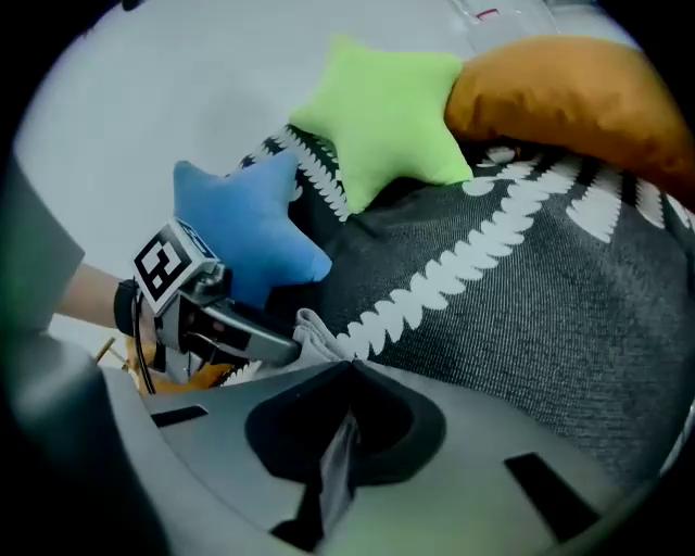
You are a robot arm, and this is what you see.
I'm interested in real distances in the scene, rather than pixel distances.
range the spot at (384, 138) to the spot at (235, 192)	239 millimeters
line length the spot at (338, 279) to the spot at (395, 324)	133 millimeters
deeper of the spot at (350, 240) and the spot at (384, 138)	the spot at (350, 240)
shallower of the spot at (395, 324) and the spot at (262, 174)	the spot at (395, 324)
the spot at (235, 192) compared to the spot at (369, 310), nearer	the spot at (369, 310)
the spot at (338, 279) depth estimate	247 millimeters
